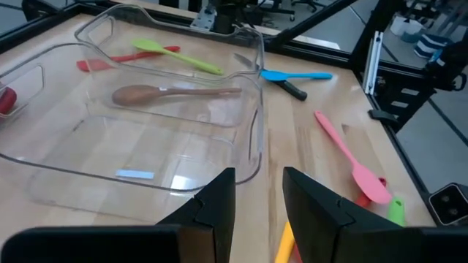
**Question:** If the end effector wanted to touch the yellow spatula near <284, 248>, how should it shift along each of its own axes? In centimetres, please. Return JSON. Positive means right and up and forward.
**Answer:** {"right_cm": 4.2, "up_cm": -14.5, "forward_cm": 9.8}

